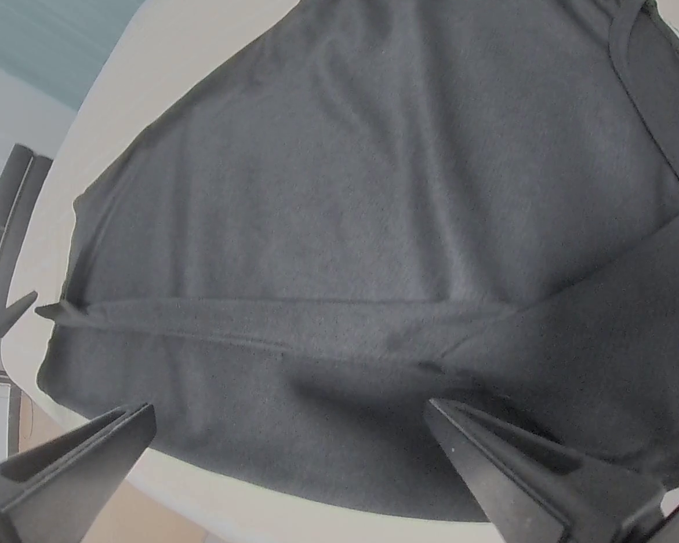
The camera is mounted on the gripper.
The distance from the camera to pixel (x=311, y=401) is 5.2 inches.
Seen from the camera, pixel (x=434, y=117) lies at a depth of 5.6 inches.
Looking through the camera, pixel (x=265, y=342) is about 5.7 inches away.
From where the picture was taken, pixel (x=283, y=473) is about 5.0 inches away.
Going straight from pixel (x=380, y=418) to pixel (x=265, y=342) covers 2.6 inches.
